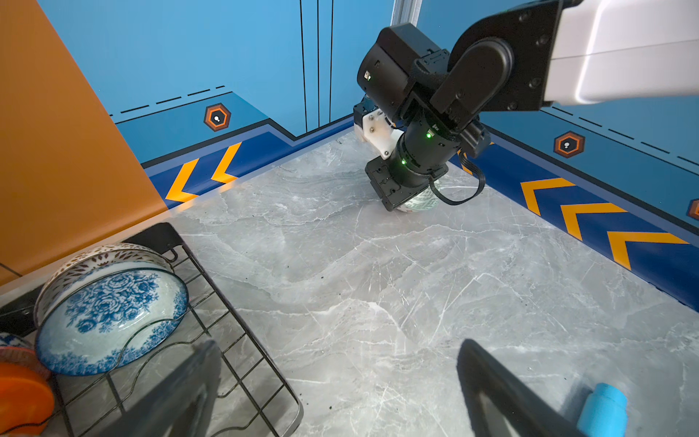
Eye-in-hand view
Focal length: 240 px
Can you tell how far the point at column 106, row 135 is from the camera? 13.4 inches
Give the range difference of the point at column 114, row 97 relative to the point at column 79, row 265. 3.7 inches
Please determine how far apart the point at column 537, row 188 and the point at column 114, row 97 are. 29.9 inches
